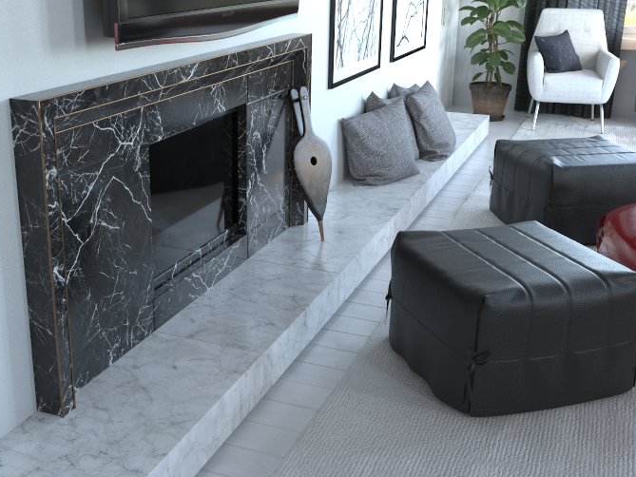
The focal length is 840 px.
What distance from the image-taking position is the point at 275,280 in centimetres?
287

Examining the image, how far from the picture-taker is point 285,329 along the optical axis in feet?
8.24

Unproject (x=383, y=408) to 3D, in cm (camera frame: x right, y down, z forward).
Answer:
(18, 48, 239)

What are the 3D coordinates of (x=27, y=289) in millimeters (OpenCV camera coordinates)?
(-675, 118, 1920)

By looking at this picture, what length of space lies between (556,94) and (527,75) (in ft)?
1.69

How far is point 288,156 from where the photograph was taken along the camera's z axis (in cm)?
318

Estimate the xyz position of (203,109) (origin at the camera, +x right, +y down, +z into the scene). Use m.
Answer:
(-0.35, -0.40, 2.58)

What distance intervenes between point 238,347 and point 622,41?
202 inches

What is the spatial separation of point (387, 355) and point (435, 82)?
3591 millimetres

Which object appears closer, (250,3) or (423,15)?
(250,3)

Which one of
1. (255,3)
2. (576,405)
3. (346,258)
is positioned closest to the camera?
(576,405)

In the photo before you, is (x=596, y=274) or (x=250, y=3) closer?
(x=596, y=274)

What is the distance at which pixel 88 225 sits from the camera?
6.79ft

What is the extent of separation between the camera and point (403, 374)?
102 inches

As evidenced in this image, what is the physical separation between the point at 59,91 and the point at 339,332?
135 centimetres

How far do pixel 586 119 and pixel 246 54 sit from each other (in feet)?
14.9

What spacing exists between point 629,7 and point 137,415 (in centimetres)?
569

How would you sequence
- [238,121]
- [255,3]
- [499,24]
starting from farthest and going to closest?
[499,24] → [238,121] → [255,3]

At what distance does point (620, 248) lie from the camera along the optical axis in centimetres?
292

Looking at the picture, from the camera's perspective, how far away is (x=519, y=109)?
6.85 meters

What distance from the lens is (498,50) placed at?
641cm

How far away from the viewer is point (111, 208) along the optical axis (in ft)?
7.08

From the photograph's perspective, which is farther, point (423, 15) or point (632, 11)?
point (632, 11)
